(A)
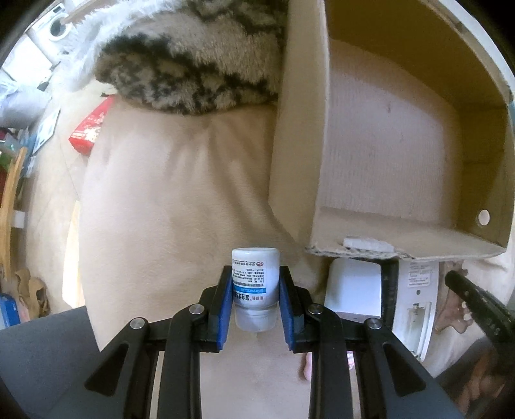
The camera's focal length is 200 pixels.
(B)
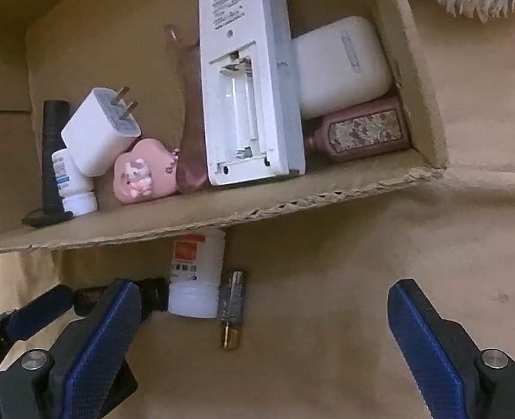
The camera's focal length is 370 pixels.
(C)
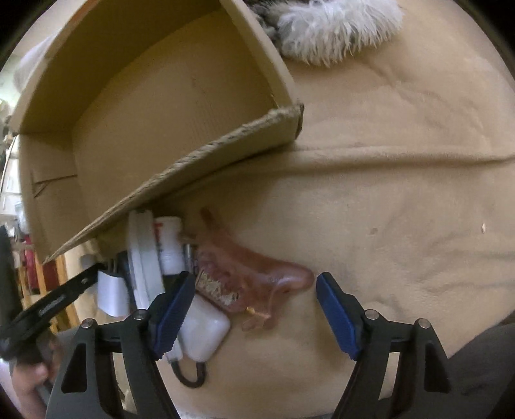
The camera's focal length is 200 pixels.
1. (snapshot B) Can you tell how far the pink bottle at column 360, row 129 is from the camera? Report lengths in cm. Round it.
About 17 centimeters
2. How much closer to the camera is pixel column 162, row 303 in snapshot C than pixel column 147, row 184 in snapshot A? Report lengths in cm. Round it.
6 centimeters
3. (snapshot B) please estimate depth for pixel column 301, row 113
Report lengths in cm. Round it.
About 17 centimeters
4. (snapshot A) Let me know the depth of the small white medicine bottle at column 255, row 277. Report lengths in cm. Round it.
About 10 centimeters
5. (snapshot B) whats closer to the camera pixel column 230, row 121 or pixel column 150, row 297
Pixel column 230, row 121
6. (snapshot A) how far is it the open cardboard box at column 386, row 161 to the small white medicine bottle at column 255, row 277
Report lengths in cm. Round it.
About 15 centimeters
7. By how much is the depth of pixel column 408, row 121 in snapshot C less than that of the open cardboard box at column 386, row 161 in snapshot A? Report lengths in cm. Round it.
5 centimeters
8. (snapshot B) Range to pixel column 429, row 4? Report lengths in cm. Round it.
About 17 centimeters
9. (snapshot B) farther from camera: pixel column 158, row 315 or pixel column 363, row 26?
Pixel column 158, row 315
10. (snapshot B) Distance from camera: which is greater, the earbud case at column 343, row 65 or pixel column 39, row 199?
Pixel column 39, row 199
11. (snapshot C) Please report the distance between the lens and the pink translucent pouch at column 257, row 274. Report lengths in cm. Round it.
About 13 centimeters
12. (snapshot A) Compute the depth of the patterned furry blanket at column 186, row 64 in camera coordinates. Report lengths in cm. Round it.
About 11 centimeters
